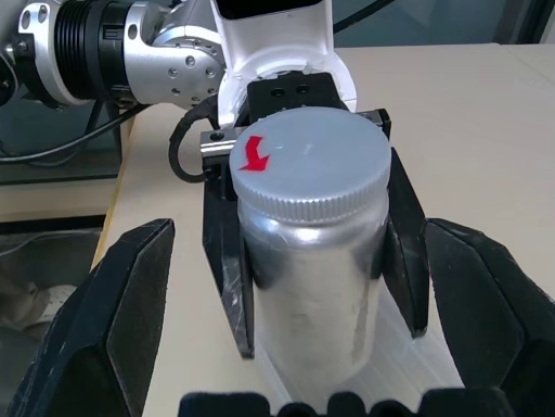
Operator: Estimate the camera's range to the point at x=147, y=185. [meters] Digits only.
Robot: 0.433
Operator: How far off is the point at x=257, y=192 from the point at x=59, y=202, in meters? Digits only.
Robot: 1.270
Operator: Guess how far the point at x=257, y=192 is from the lens. [meters] Digits only.
Robot: 0.116
Operator: depth of the point at x=59, y=202
[meters] Digits only.
Robot: 1.217
Operator: Tell me how far it is between the point at x=462, y=335 and the point at x=309, y=311. [meters] Digits only.
Robot: 0.054
